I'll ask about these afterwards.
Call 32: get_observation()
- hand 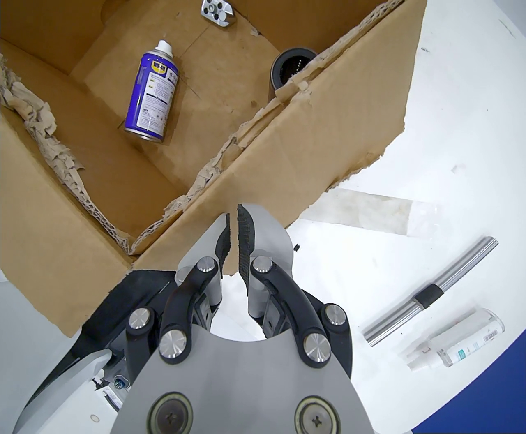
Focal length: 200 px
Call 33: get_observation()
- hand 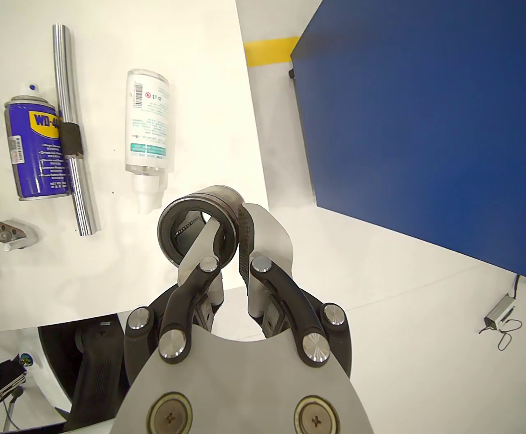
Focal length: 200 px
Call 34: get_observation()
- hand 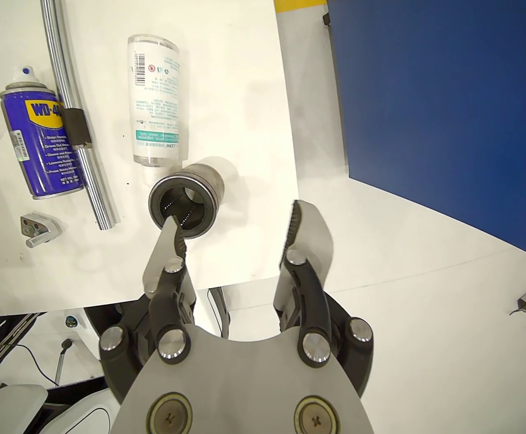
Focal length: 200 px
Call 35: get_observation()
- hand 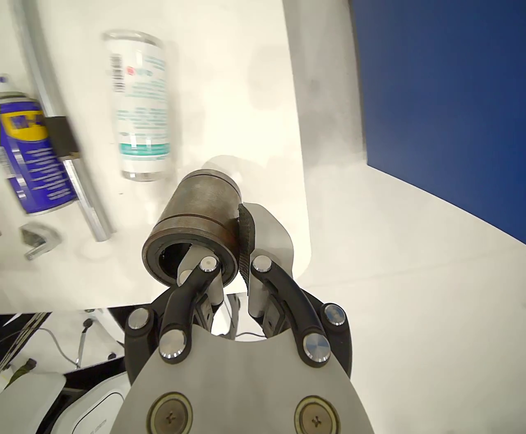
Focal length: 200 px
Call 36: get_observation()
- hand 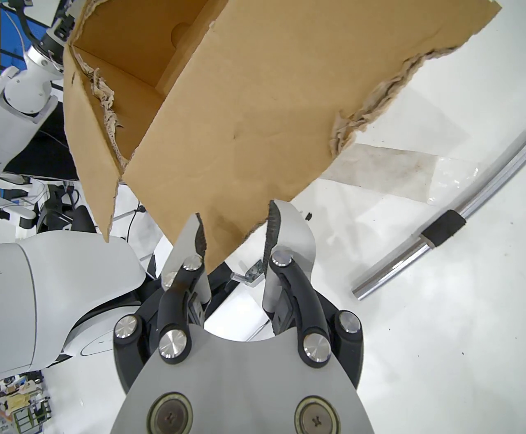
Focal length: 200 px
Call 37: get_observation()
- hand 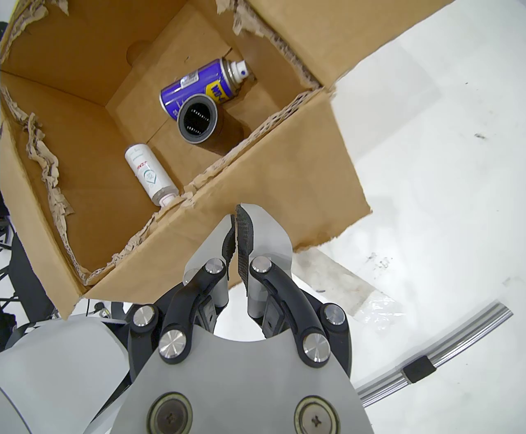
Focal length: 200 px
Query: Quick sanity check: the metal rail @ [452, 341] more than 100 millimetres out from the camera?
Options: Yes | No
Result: Yes
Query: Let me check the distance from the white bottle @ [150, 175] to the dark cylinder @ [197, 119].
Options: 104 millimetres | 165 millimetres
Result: 104 millimetres
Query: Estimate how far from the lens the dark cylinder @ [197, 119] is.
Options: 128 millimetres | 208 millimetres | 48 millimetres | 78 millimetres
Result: 208 millimetres
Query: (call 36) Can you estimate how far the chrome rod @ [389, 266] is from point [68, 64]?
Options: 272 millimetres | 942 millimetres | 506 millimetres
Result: 506 millimetres
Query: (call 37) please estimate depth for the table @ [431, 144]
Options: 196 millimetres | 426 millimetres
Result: 196 millimetres
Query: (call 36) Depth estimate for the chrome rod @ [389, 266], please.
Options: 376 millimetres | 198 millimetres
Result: 198 millimetres
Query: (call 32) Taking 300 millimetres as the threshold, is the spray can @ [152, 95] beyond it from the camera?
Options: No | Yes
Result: No
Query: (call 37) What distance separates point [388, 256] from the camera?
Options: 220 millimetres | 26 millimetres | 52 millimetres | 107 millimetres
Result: 220 millimetres
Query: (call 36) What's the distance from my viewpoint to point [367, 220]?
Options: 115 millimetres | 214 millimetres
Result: 214 millimetres
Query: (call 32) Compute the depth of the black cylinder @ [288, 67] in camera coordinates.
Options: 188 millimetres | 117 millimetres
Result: 188 millimetres
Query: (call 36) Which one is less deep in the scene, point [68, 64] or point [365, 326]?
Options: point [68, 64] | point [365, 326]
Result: point [365, 326]
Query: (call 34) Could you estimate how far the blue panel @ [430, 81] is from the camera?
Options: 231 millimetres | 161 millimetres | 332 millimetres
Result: 332 millimetres
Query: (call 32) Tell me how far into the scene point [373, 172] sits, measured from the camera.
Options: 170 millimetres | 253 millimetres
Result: 253 millimetres
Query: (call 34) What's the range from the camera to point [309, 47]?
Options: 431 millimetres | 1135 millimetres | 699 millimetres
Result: 699 millimetres
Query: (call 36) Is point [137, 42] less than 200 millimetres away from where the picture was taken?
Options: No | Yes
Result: No
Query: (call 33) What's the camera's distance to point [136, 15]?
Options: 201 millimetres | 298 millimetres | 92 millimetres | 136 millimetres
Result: 201 millimetres
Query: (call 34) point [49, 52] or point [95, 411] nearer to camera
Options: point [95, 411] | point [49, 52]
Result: point [49, 52]
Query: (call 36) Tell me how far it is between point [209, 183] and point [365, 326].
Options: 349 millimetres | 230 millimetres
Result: 230 millimetres
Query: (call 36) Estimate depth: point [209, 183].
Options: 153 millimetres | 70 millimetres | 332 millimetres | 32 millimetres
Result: 153 millimetres
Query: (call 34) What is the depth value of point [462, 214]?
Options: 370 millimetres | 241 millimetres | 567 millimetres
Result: 370 millimetres
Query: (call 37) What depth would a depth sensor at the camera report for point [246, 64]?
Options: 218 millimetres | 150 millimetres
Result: 218 millimetres
